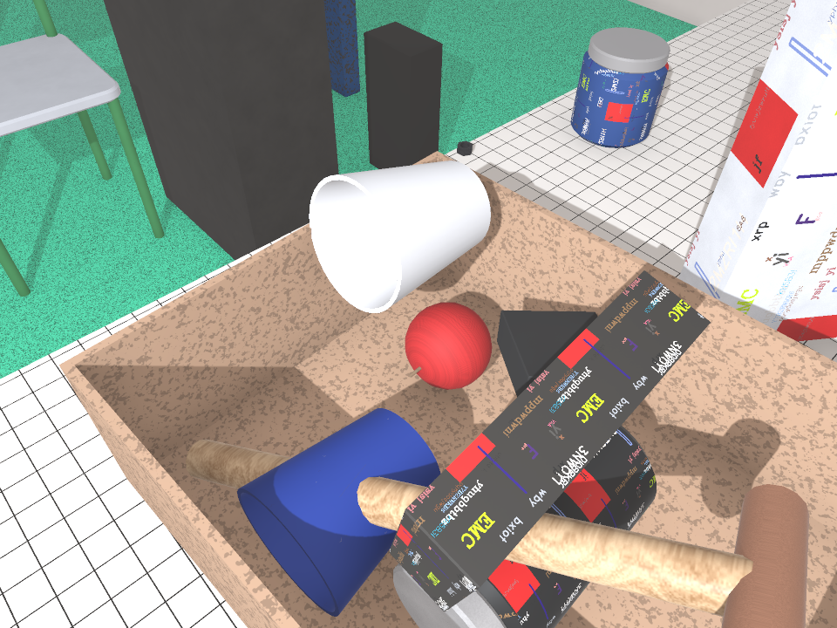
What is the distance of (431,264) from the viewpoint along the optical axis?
0.407 meters

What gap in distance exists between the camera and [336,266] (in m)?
0.446

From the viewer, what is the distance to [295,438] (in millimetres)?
459

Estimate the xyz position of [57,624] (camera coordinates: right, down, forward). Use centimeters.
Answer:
(-20.6, 17.8, 37.4)

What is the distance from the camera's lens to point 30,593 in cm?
38.6

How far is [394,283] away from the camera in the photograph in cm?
44.4

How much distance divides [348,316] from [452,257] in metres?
0.127

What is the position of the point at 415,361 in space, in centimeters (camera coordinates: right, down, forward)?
(-0.2, 3.4, 46.4)

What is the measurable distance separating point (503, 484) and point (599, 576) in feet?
0.238

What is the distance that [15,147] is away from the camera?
2225mm

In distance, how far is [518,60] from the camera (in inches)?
107.87

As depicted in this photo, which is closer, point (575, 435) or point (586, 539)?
point (575, 435)

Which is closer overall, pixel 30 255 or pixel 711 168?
pixel 711 168

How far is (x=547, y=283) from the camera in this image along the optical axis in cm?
48.5

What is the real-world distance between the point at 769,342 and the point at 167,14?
1.392m

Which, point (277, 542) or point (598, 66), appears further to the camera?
point (598, 66)

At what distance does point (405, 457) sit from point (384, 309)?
0.095 metres

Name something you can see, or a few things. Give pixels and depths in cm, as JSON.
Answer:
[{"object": "box", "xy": [541, 442], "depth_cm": 25.9}, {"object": "cup", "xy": [417, 221], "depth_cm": 38.8}]
